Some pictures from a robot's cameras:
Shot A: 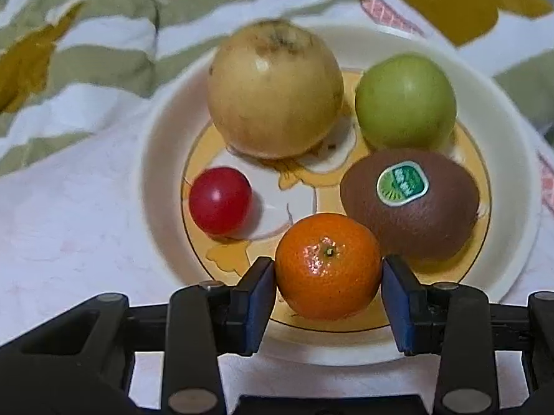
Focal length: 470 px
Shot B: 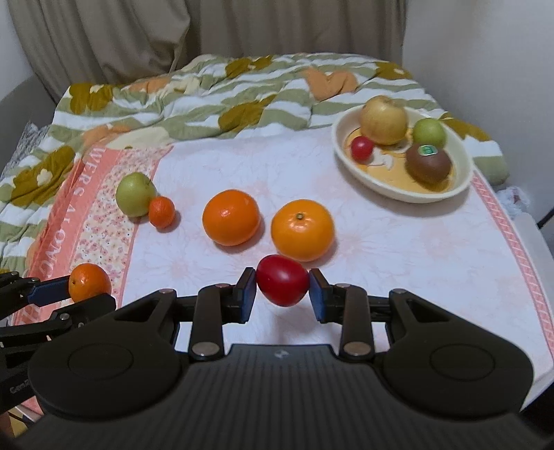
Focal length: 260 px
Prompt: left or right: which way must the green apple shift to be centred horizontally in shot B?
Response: right

